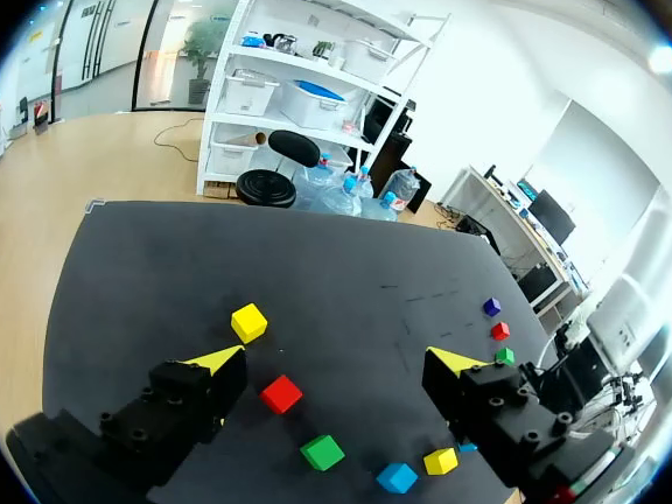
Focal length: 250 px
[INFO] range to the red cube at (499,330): 44.1 centimeters
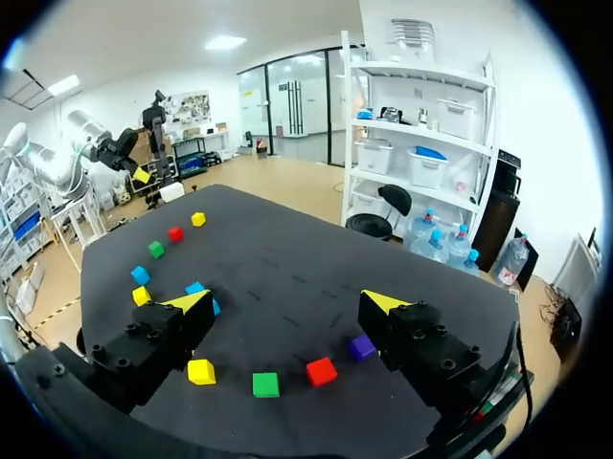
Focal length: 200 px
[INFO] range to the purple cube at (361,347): 21.9 centimeters
